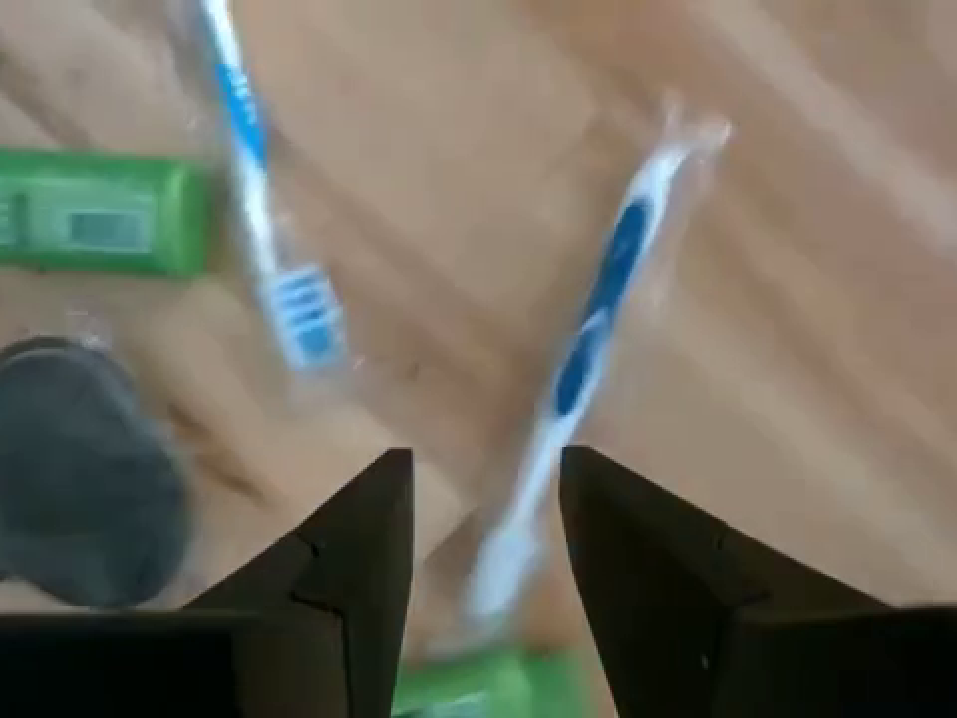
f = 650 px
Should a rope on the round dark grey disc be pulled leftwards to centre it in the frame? no
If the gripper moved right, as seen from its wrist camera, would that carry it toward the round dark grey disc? no
